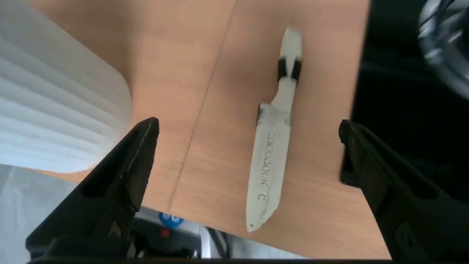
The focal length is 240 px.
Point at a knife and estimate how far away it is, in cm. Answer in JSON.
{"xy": [275, 158], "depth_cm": 30.8}
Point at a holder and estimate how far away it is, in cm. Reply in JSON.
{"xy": [58, 110], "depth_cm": 23.0}
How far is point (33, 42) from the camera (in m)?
0.196
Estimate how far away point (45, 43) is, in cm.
20.7
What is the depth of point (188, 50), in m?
0.372
